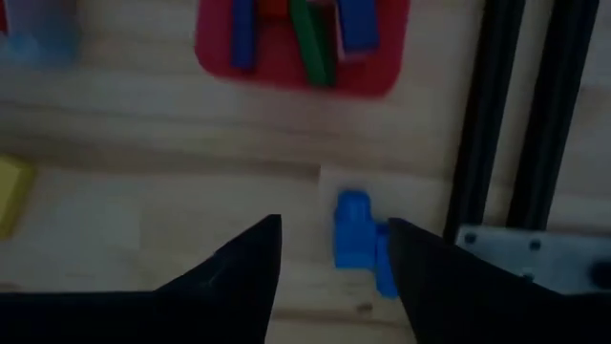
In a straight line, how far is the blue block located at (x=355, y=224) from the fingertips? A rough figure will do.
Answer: roughly 141 millimetres
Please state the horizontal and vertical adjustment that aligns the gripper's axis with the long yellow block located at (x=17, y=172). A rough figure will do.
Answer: left 249 millimetres and down 31 millimetres
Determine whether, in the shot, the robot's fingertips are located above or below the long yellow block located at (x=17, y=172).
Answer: below
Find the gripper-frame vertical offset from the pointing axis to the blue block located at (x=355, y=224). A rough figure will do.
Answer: down 68 millimetres
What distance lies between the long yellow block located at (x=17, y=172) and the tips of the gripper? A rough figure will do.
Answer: roughly 287 millimetres
